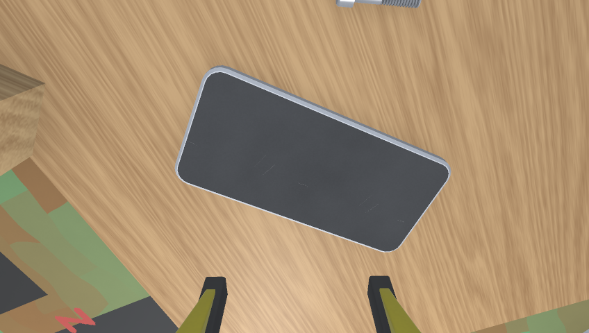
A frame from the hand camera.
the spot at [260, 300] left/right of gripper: left
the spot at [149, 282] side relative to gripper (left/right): left
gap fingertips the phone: 0.088 metres
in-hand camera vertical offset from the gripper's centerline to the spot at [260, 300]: down 0.112 metres
